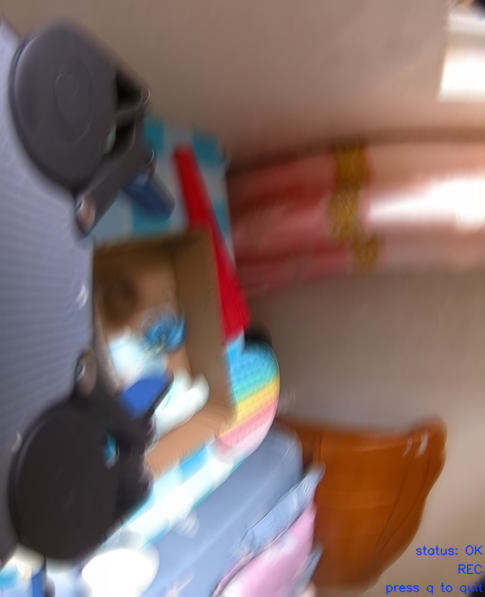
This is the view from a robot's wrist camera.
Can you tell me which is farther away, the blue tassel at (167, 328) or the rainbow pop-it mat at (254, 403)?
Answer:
Farther: the rainbow pop-it mat
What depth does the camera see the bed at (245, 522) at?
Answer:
The depth is 66.2 cm.
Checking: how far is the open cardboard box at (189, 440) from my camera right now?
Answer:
Roughly 27.9 cm.
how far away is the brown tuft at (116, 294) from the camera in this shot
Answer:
The brown tuft at (116, 294) sits about 26.6 cm away.
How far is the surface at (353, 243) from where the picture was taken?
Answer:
Estimated at 47.7 cm.
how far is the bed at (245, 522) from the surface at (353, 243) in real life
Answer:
Just about 86.1 cm.
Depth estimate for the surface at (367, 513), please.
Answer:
About 87.9 cm from the camera.
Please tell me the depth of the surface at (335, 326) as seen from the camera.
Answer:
103.5 cm, roughly.
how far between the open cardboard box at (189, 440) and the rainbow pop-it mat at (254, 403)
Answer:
It comes to 21.5 cm.
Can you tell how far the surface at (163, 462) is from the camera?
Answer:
Estimated at 24.2 cm.
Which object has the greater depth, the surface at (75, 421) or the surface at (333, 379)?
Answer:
It would be the surface at (333, 379).
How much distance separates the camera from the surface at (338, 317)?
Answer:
Around 102.1 cm.
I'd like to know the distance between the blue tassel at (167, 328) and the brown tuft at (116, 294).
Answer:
Close to 7.2 cm.
